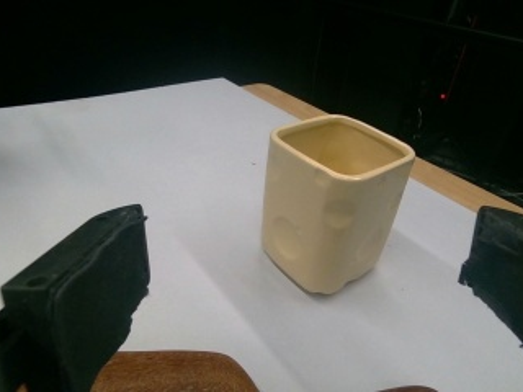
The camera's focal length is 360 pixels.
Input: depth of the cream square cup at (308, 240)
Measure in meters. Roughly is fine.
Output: ~0.24 m
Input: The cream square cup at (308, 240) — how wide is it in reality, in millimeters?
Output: ~98 mm
